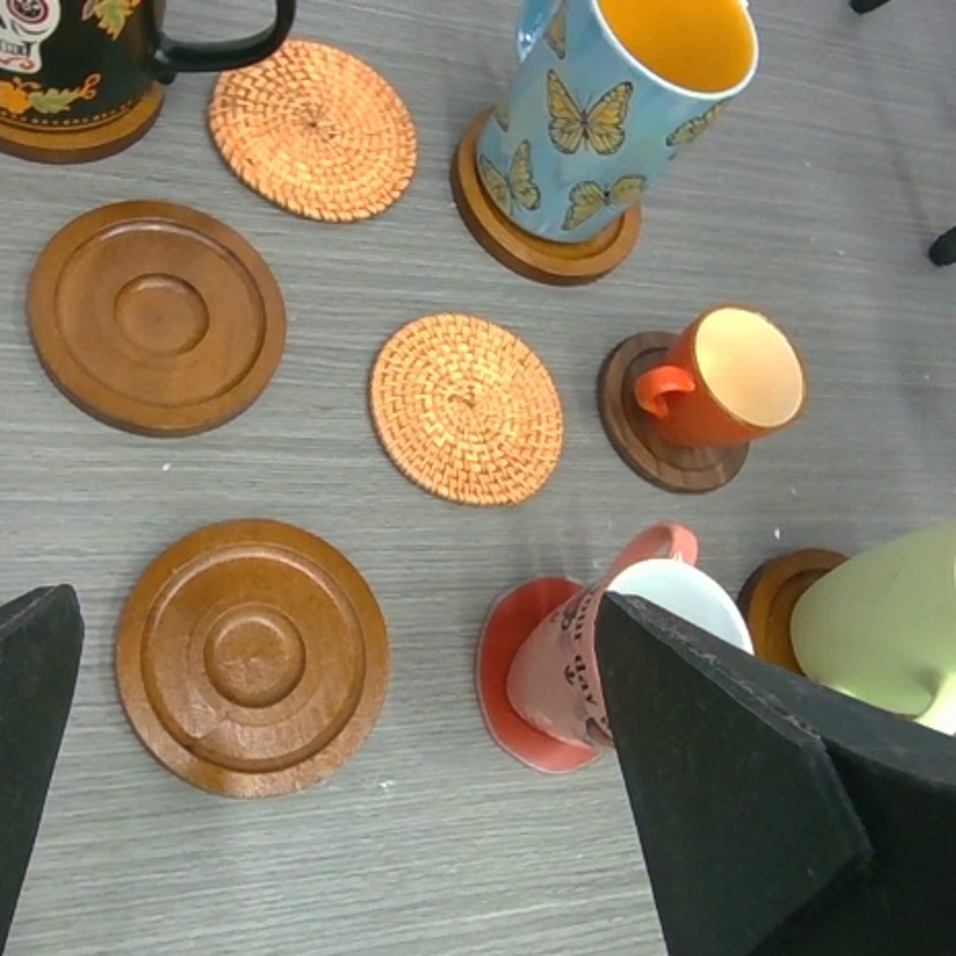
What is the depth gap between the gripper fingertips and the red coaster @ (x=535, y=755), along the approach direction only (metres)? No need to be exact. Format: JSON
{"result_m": 0.08}
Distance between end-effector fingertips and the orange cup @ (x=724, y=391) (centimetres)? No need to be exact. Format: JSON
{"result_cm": 31}
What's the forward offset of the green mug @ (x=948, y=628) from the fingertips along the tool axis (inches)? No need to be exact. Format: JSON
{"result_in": 4}
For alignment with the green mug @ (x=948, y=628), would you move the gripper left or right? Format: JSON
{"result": "right"}
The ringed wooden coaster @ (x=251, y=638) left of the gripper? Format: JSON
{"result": true}
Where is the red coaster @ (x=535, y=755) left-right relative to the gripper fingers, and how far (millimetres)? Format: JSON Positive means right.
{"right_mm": 82}
